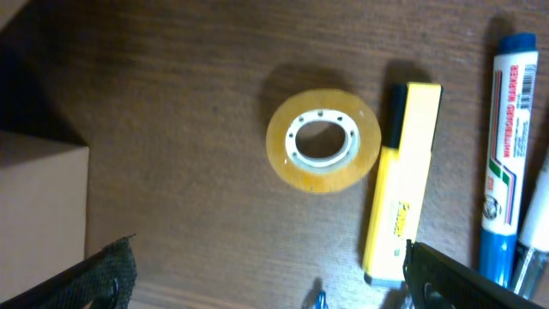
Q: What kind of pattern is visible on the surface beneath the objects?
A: The surface has a dark brown wood-grain pattern.
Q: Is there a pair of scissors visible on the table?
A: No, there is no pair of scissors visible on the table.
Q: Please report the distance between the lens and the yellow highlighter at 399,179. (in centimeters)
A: Roughly 14.6cm.
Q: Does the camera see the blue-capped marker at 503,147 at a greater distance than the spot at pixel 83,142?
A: No.
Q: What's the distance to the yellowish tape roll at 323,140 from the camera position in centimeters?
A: Roughly 15.9cm.
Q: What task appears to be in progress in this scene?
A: The gripper appears to be approaching a group of small stationery items, possibly to pick one up.
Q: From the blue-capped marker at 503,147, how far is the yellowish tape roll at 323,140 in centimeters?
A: Roughly 9.1cm.
